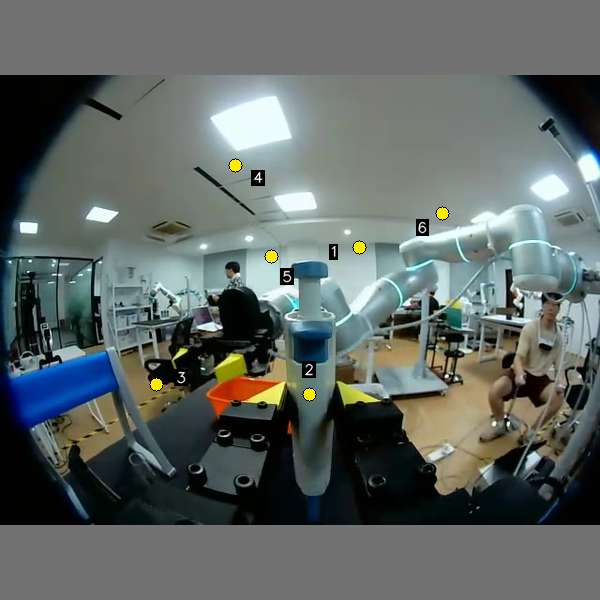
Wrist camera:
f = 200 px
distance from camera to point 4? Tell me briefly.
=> 1.72 m or so.
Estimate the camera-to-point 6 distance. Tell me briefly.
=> It's 2.76 m away.
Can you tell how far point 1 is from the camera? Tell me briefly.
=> Point 1 sits about 5.06 m away.
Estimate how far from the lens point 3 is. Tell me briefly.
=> Point 3 sits about 1.89 m away.
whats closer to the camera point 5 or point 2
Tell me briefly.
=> Point 2 sits closer.
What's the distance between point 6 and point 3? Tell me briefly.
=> Looks like 5.35 m.
